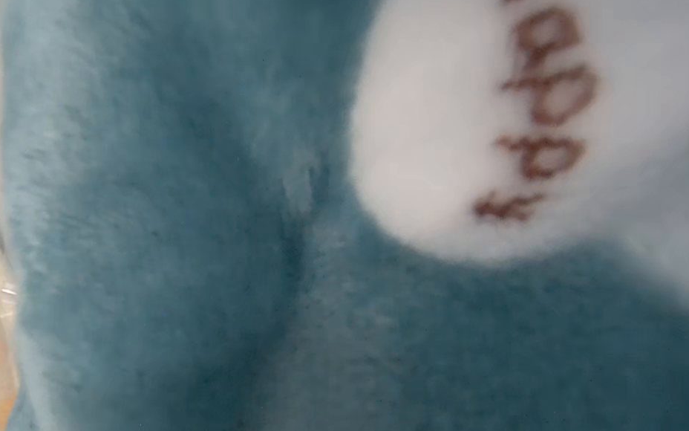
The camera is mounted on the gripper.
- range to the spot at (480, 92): 74 millimetres.
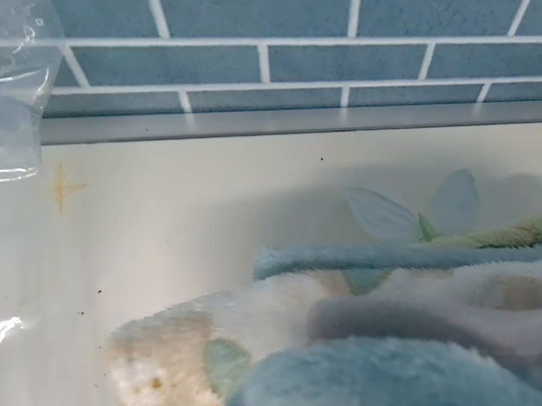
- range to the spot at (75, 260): 342 millimetres.
